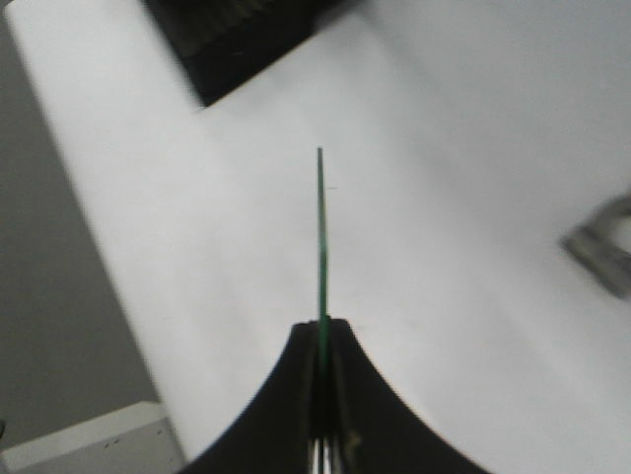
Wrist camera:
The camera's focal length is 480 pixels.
The picture puts the surface at x=272, y=182 at a depth of 31.0 cm.
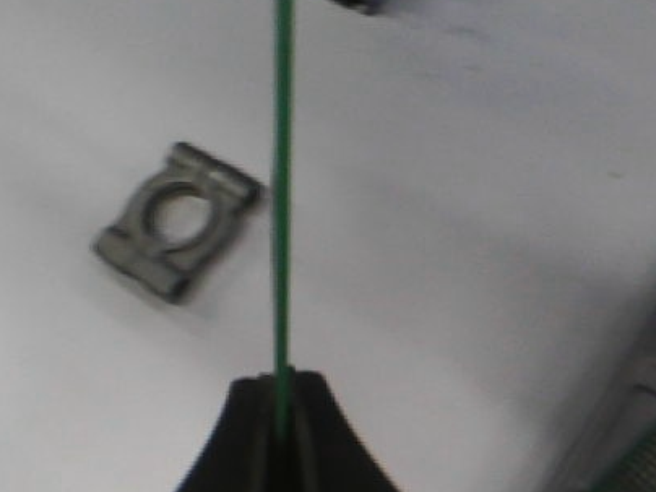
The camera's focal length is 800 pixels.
The picture puts the surface at x=535, y=155 at a depth of 28.8 cm.
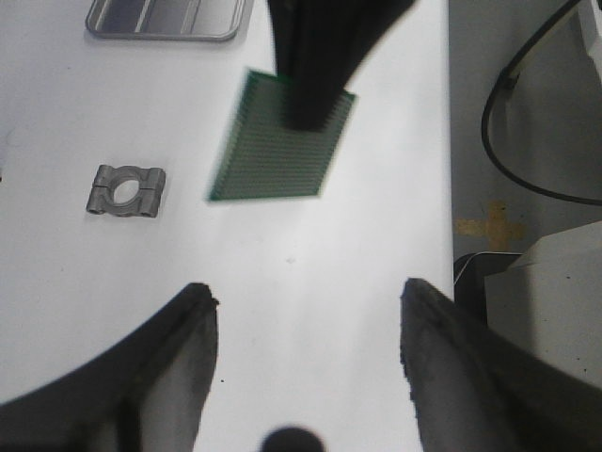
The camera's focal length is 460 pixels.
The picture puts the surface at x=488, y=396 at a depth of 7.3 cm.
